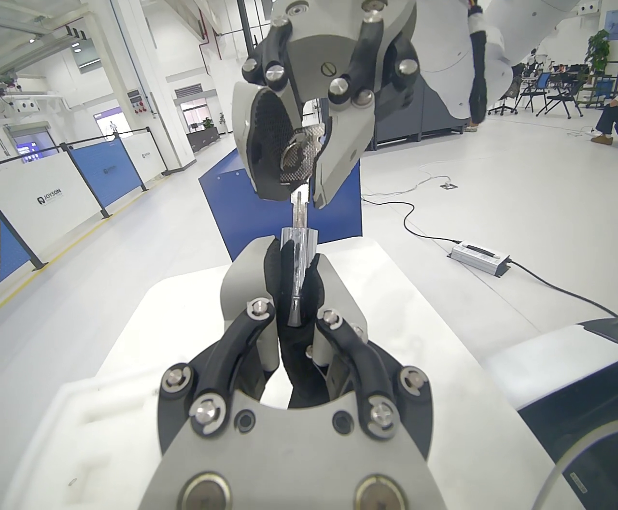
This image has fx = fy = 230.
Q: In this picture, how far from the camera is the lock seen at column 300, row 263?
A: 11.5 cm
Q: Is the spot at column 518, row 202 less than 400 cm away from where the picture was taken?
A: yes
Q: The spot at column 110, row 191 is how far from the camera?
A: 387.5 cm
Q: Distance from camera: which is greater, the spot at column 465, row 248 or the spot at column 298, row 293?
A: the spot at column 465, row 248
